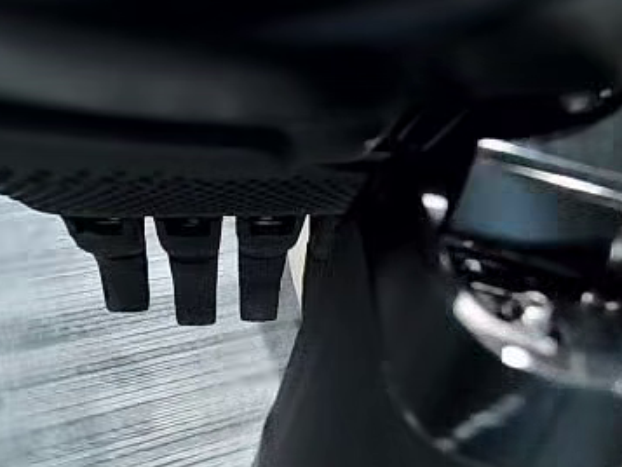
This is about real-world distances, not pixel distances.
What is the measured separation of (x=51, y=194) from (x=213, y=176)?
0.084 ft

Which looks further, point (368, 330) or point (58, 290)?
point (58, 290)

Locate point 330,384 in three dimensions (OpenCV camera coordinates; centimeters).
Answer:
(0.3, 2.1, 7.3)

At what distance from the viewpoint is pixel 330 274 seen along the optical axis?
0.075m

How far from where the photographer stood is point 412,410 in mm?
63

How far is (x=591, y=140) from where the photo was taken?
0.218ft

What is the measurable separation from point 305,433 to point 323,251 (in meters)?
0.033

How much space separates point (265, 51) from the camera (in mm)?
53

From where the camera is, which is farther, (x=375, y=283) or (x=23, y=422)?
(x=23, y=422)

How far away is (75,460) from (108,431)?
4.6 cm

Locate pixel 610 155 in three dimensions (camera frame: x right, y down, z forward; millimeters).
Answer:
(34, -9, 66)

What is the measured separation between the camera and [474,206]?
0.212ft

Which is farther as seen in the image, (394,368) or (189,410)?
(189,410)

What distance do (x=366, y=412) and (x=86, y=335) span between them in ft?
1.919

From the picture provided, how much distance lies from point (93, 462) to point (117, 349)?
0.126m

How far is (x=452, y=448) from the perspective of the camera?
0.202ft

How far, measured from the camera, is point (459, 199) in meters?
0.065

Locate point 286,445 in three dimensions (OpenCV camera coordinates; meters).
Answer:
(-0.004, 0.034, 0.084)

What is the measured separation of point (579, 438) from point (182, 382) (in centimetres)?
58.9

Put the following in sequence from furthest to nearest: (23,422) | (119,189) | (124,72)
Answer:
1. (23,422)
2. (119,189)
3. (124,72)

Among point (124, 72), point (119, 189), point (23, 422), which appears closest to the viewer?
point (124, 72)

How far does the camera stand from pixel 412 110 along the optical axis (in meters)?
0.062

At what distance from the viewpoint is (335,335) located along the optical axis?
7.2 centimetres
